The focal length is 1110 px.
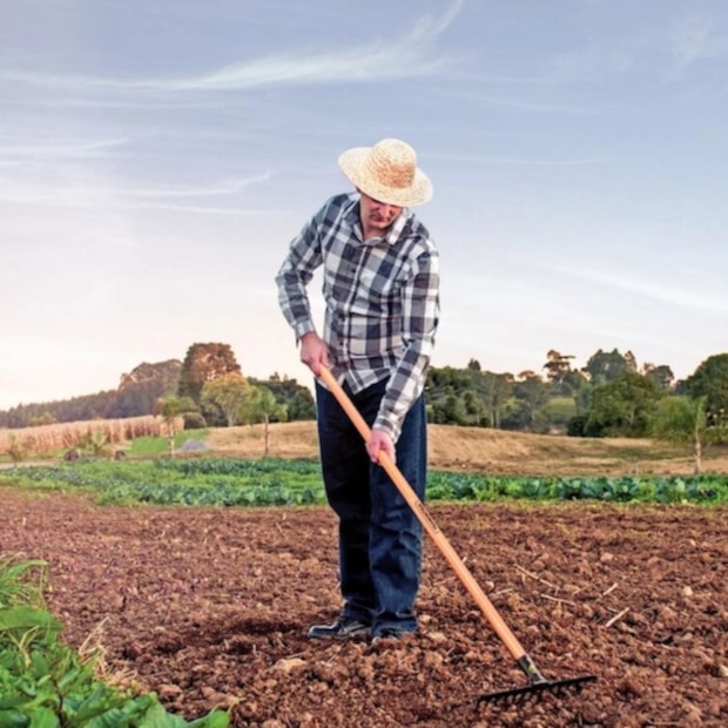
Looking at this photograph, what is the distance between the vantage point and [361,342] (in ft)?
12.8

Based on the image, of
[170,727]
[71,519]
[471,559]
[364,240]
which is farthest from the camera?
[71,519]

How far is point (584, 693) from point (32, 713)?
1.68 meters

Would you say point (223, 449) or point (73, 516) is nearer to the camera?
point (73, 516)

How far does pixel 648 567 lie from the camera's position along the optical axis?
18.6 feet

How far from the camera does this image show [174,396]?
45.6ft

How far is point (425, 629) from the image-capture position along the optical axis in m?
4.13

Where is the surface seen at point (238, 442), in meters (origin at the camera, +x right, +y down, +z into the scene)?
(-1.67, 1.04, 14.80)

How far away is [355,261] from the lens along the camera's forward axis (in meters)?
3.89

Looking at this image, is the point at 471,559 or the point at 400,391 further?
the point at 471,559

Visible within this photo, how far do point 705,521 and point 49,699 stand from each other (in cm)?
575

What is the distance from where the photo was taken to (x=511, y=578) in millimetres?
5383

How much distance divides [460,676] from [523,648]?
34 cm

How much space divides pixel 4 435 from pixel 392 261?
10.8 metres

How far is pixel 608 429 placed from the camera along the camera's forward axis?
12.5m

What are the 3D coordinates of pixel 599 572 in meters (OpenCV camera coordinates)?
(1.18, 1.05, 5.57)

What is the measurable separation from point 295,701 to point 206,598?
79.1 inches

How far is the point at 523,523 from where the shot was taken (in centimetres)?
751

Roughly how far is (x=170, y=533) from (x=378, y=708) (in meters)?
4.79

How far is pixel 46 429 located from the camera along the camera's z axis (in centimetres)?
1412

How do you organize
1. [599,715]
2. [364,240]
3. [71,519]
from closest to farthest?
[599,715] < [364,240] < [71,519]

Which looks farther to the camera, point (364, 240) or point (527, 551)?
point (527, 551)

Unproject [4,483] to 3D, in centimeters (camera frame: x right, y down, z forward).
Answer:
(-397, 131, 1225)
